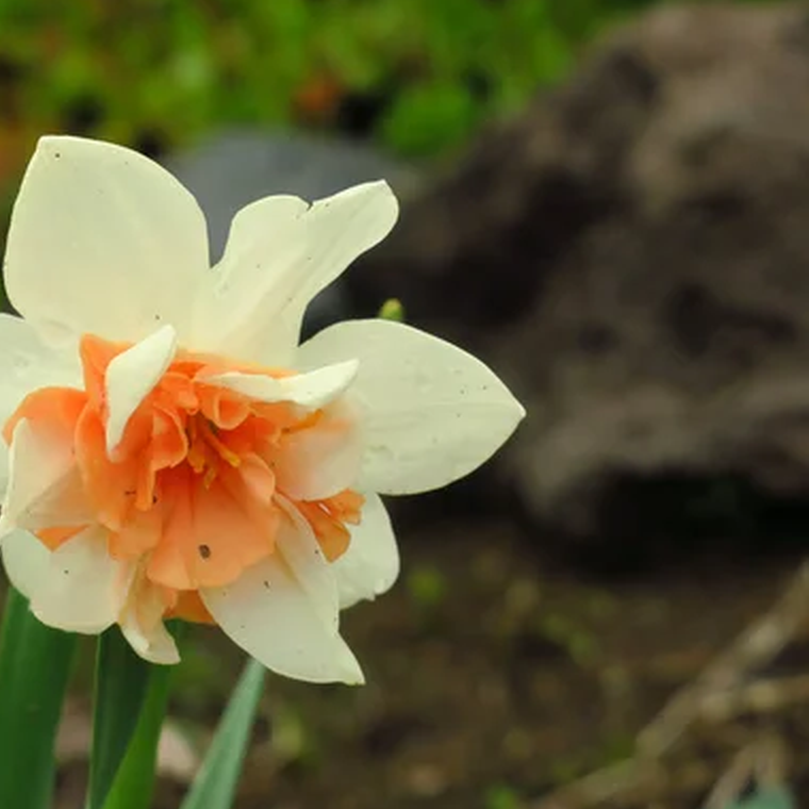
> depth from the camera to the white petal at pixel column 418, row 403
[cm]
The range from the camera to the white petal at pixel column 418, row 403 is 34 centimetres.
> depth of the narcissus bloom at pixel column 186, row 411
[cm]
The range from the camera to the narcissus bloom at pixel column 186, row 411 is 32 centimetres.
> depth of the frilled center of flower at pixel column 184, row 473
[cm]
The range from the camera to the frilled center of flower at pixel column 184, row 473 is 33 centimetres.
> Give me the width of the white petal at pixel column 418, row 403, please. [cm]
The white petal at pixel column 418, row 403 is approximately 3 centimetres in width.
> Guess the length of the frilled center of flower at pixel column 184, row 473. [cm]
Judging from the image, the frilled center of flower at pixel column 184, row 473 is about 5 centimetres long.
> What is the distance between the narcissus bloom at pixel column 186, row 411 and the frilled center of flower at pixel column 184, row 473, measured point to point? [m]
A straight line from the narcissus bloom at pixel column 186, row 411 to the frilled center of flower at pixel column 184, row 473 would be 0.01 metres long.
